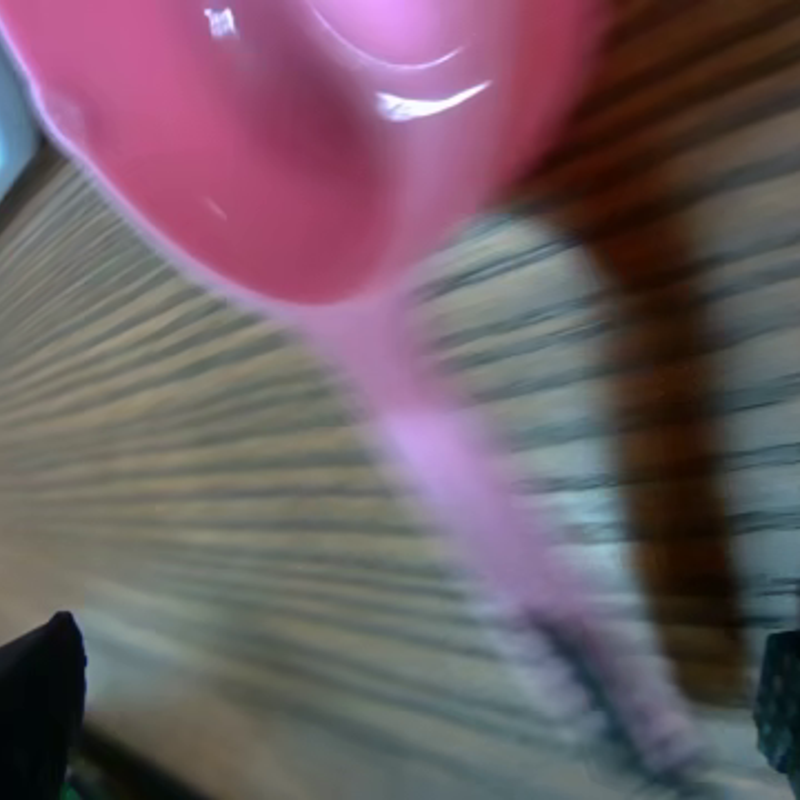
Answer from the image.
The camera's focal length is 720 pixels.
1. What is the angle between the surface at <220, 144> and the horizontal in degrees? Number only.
24
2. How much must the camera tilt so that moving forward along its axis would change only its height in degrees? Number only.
51
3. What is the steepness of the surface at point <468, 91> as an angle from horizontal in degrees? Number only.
6
